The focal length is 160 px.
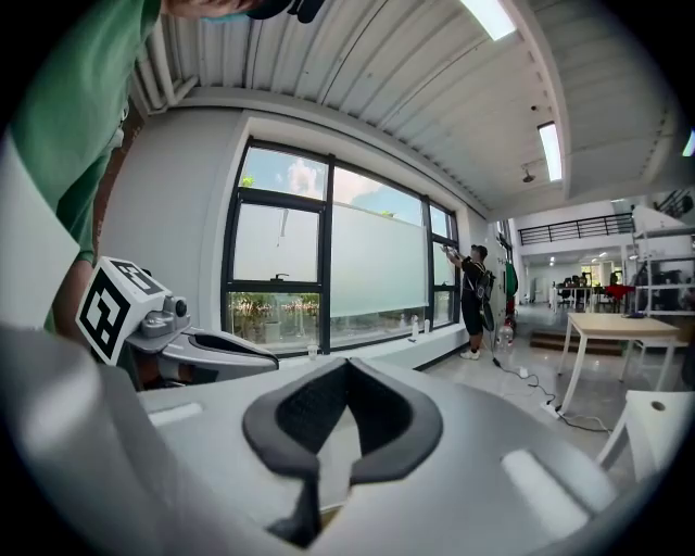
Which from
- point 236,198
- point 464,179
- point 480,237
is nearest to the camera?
point 236,198

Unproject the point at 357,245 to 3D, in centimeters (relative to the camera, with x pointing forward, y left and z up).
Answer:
(182.1, -10.5, 36.0)

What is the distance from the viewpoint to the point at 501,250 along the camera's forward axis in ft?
7.438

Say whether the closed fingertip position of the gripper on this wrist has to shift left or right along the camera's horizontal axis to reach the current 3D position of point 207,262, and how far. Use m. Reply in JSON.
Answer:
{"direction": "left", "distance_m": 0.944}

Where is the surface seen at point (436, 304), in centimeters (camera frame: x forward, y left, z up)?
(251.1, -144.5, -44.0)

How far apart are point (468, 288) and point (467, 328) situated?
23.67 inches

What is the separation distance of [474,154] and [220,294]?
3344 millimetres

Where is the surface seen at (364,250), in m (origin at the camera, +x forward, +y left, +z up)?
(1.858, -0.181, 0.317)

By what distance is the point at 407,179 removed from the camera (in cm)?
203.4

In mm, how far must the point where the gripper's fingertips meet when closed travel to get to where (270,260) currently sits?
1473

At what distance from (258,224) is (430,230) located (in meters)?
2.340

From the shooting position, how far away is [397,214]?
2.185 metres

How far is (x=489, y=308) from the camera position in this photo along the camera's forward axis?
6.295 ft

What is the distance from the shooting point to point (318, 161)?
5.268 ft

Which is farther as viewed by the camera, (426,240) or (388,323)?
(426,240)

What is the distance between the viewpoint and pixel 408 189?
224.5 centimetres

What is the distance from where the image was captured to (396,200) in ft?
7.185

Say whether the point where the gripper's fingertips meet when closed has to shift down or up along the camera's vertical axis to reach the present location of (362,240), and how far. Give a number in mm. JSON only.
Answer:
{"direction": "up", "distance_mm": 483}

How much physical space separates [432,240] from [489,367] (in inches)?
78.98

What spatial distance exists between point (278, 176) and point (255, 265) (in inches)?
36.25

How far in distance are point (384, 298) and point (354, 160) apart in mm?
1719

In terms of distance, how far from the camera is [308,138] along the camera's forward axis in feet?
4.466

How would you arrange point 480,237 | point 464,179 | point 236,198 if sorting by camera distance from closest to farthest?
point 236,198
point 464,179
point 480,237

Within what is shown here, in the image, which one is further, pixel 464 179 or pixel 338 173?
pixel 464 179

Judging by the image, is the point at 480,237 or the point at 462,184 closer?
the point at 462,184

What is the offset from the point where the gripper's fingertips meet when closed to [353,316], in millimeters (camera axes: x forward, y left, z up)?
(1681, -62, -374)

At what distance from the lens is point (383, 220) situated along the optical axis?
202.3cm
